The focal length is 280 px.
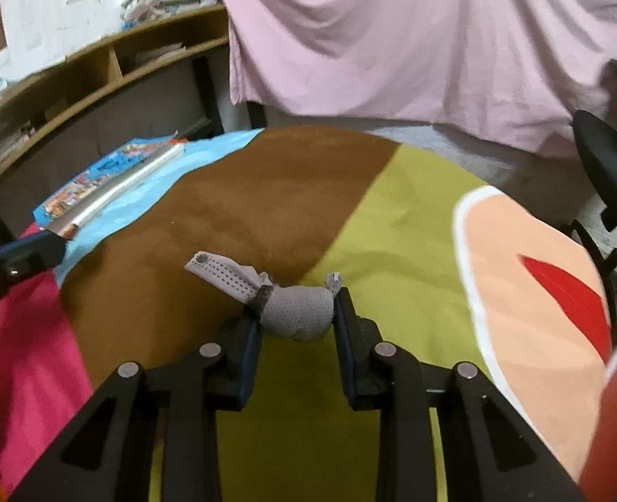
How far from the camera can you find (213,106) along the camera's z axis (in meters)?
1.174

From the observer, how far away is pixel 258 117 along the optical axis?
109.9 centimetres

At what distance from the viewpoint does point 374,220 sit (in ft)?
0.535

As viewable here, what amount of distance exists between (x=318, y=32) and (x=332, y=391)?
959 mm

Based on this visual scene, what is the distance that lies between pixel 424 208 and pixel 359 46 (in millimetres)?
812

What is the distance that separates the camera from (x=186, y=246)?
16.5cm

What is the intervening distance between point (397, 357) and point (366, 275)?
0.069m

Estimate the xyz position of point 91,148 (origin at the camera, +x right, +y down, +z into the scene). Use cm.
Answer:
(-85.9, -39.1, 77.8)

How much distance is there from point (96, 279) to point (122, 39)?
73.5 centimetres

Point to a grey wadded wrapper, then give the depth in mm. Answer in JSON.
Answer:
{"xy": [296, 311], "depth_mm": 97}

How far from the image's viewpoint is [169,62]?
613 millimetres

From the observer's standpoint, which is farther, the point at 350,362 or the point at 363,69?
the point at 363,69

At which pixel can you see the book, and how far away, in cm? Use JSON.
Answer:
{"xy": [113, 182], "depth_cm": 25.1}

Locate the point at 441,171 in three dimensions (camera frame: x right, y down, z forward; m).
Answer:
(0.103, -0.059, 0.187)

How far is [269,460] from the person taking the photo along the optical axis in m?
0.087

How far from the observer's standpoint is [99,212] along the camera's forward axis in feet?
0.746

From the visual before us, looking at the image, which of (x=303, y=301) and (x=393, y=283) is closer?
(x=303, y=301)

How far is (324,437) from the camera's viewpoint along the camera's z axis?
0.095m

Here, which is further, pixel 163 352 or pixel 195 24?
pixel 195 24
